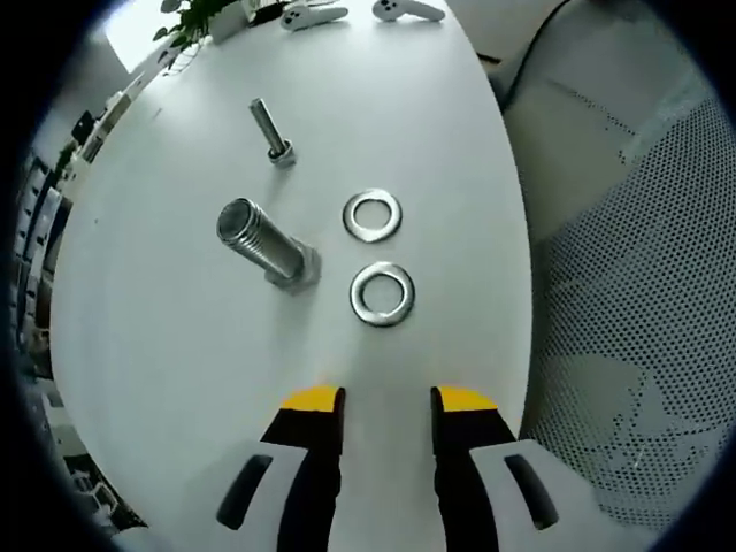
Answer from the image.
Tell me how wide the washer near (380, 269) is. Reply in plain English.
Around 3.7 centimetres across.
What depth would a depth sensor at the camera report for the washer near (380, 269)? Reply in plain English.
Somewhere near 14.0 centimetres.
